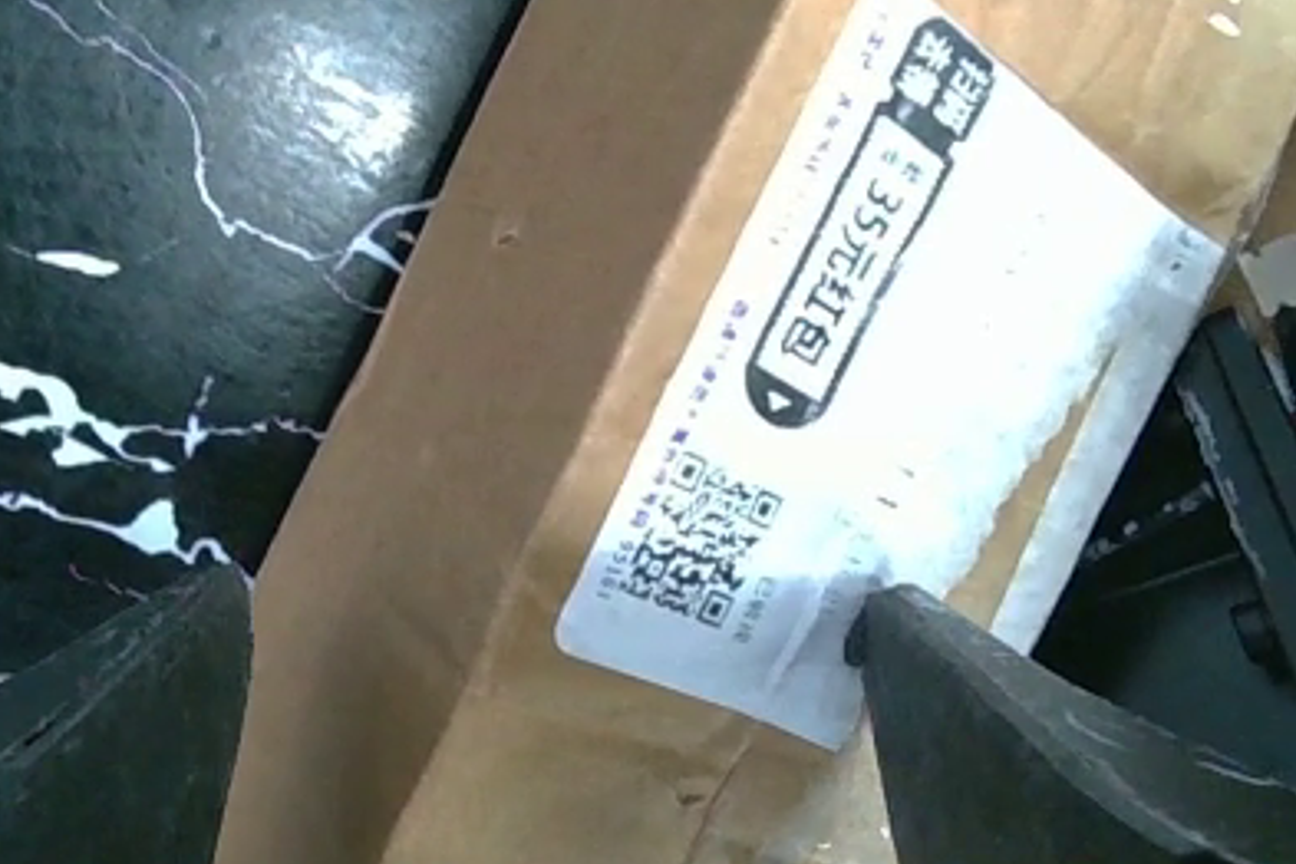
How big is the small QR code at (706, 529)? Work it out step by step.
Real size ≈ 1.5 cm
Endpoints: (669, 610), (731, 476)
Apparent size = sqrt((731 - 669)^2 + (610 - 476)^2) = 148 px
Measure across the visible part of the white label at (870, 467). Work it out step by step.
Real size ≈ 7.3 cm
Endpoints: (748, 713), (1049, 111)
Apparent size = sqrt((1049 - 748)^2 + (713 - 111)^2) = 673 px
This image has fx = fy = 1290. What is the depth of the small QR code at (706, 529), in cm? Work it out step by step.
Distance from the camera = focal length * real size / apparent size = 1290 * 1.5 / 148 = 13.1 cm
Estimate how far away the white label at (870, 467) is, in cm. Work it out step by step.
Distance from the camera = focal length * real size / apparent size = 1290 * 7.3 / 673 = 14.0 cm
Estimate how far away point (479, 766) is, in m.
0.129
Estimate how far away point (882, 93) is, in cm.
13.0
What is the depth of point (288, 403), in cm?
19.2
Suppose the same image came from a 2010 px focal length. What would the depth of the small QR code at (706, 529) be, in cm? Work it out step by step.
Distance from the camera = focal length * real size / apparent size = 2010 * 1.5 / 148 = 20.4 cm
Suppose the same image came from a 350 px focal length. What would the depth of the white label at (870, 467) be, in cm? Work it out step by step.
Distance from the camera = focal length * real size / apparent size = 350 * 7.3 / 673 = 3.8 cm
